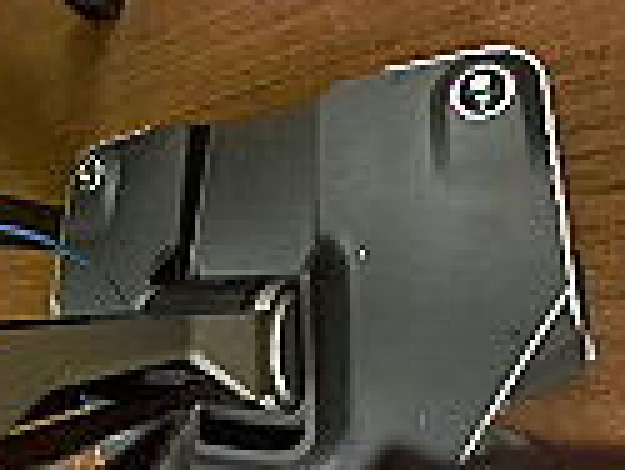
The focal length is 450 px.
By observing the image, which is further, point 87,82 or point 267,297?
point 87,82

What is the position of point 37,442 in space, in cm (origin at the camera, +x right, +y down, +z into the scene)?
(-14.7, 11.2, 22.8)

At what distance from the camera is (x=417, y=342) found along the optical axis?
0.433 m

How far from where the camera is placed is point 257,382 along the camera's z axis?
1.246ft

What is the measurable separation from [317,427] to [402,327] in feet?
0.404

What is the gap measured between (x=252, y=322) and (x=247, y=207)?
0.777 feet

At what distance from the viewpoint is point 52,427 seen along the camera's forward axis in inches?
9.53

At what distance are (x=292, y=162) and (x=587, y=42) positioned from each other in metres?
0.433

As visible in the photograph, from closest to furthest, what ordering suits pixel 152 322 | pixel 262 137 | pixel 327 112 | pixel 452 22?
pixel 152 322 < pixel 327 112 < pixel 262 137 < pixel 452 22

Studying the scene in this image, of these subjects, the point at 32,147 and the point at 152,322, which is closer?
the point at 152,322

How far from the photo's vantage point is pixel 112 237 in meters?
0.620

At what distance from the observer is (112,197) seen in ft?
2.091

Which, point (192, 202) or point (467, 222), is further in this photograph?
point (192, 202)

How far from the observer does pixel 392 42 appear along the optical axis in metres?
0.747

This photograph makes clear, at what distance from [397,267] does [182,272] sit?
282 millimetres

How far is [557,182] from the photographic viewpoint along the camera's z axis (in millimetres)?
426

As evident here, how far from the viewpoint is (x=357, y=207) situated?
1.585 feet

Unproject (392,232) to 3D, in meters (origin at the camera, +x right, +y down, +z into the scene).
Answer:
(0.079, -0.002, 0.465)

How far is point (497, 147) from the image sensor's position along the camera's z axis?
1.477 ft

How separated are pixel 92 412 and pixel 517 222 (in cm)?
38.2

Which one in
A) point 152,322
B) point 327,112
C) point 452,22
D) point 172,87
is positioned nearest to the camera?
point 152,322

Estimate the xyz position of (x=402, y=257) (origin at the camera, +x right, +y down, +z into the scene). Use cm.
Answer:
(8.8, 2.2, 45.7)

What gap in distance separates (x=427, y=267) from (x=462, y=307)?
0.157 ft
